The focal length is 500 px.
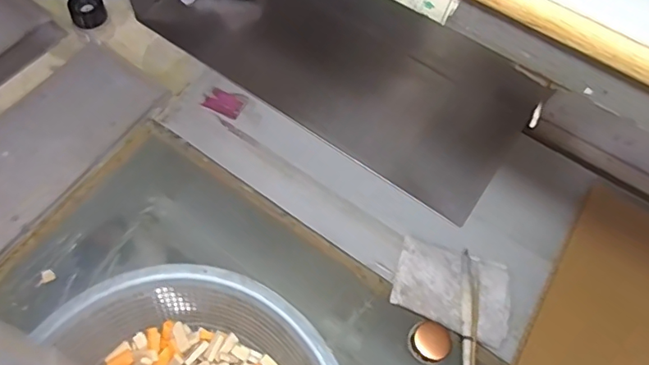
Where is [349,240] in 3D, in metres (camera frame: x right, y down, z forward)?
(0.024, 0.059, 0.520)

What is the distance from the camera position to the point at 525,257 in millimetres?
533

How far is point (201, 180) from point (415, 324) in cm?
25.7

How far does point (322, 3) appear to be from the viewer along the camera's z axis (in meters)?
0.647

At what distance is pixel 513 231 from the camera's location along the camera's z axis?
1.791 ft

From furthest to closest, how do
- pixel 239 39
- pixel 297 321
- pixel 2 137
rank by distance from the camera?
pixel 239 39 → pixel 2 137 → pixel 297 321

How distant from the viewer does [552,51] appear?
0.211m

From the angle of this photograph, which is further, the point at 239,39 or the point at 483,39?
the point at 239,39

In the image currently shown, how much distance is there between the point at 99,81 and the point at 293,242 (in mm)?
275

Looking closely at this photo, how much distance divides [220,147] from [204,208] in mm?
71

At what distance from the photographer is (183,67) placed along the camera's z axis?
0.576 m

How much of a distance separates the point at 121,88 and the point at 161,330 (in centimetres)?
26.7

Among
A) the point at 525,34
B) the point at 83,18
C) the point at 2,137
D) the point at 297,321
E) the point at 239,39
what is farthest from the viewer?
the point at 239,39

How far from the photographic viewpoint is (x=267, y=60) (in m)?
0.676

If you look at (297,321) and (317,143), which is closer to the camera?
(297,321)

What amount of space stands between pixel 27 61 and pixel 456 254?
51.4 cm

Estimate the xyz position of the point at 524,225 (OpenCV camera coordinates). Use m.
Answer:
(0.205, 0.045, 0.548)

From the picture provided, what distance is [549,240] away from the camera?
540 mm

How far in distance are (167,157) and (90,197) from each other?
0.089 meters

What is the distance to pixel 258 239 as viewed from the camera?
20.25 inches

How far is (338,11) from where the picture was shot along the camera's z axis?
2.132ft

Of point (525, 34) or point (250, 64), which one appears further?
point (250, 64)

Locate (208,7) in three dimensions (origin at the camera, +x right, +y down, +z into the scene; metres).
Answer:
(-0.150, -0.226, 0.635)
